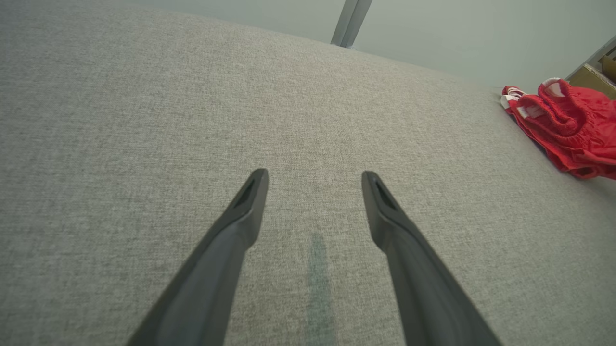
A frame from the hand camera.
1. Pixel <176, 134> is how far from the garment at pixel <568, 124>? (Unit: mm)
432 mm.
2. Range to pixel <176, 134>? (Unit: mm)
147 mm.
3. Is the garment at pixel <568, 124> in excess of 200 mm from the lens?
Yes.
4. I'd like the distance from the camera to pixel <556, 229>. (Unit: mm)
209 mm.
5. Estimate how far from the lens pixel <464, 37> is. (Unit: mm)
672 mm.
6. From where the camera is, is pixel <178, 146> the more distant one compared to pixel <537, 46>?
No.
